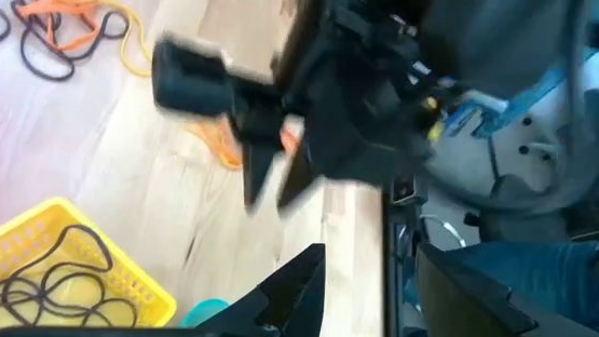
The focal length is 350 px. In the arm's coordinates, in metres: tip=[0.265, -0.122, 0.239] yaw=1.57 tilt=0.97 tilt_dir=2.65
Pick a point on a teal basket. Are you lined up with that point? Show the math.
Teal basket: pixel (203, 309)
Going straight down, the gripper lands at: (175, 330)
Offset right in the picture ≈ 0.005 m
Offset up in the picture ≈ 0.010 m
Picture right, in the arm's axes = (cos(yaw), sin(yaw)) = (cos(1.57), sin(1.57)) = (0.001, 1.000)
Picture up, in the arm's axes = (-sin(yaw), cos(yaw)) = (-1.000, 0.001)
Move = offset right * picture right + offset up * picture up = 0.005 * (0.001, 1.000) + 0.010 * (-1.000, 0.001) = (-0.010, 0.005) m
New position = tip + move = (0.265, -0.122) + (-0.010, 0.005) = (0.255, -0.117) m
Length of the move = sqrt((-0.010)^2 + 0.005^2) = 0.011 m
Lined up (within 0.02 m)? 0.011 < 0.02, so yes
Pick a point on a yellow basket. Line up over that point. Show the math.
Yellow basket: pixel (18, 242)
Going straight down, the gripper lands at: (175, 330)
Offset right in the picture ≈ -0.116 m
Offset up in the picture ≈ 0.044 m
Picture right, in the arm's axes = (cos(yaw), sin(yaw)) = (cos(1.57), sin(1.57)) = (0.001, 1.000)
Picture up, in the arm's axes = (-sin(yaw), cos(yaw)) = (-1.000, 0.001)
Move = offset right * picture right + offset up * picture up = -0.116 * (0.001, 1.000) + 0.044 * (-1.000, 0.001) = (-0.044, -0.116) m
New position = tip + move = (0.265, -0.122) + (-0.044, -0.116) = (0.221, -0.238) m
Length of the move = sqrt((-0.044)^2 + (-0.116)^2) = 0.124 m
Lined up before moving (within 0.02 m)? 0.124 >= 0.02, so no
